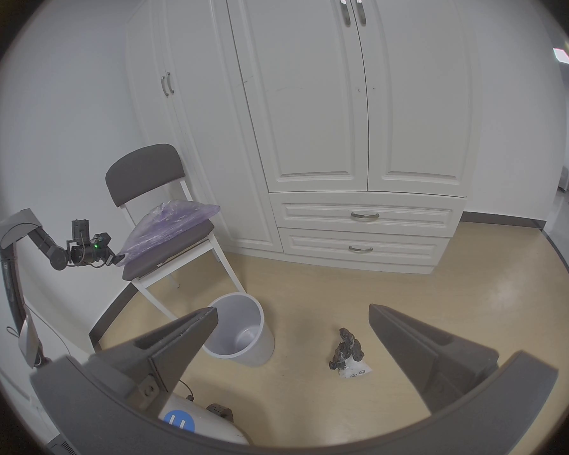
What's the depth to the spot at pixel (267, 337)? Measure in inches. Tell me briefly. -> Seen from the camera, the spot at pixel (267, 337) lies at a depth of 19.4 inches.
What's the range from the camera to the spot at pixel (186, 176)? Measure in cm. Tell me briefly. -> Seen from the camera, the spot at pixel (186, 176) lies at a depth of 82.3 centimetres.
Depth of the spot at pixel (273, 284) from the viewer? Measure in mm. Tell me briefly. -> The distance from the camera to the spot at pixel (273, 284) is 848 millimetres.
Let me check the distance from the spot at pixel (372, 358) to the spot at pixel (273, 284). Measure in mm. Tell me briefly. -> The spot at pixel (372, 358) and the spot at pixel (273, 284) are 573 millimetres apart.
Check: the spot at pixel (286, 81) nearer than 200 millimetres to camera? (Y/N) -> N
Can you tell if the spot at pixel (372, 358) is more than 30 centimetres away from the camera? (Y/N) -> Y
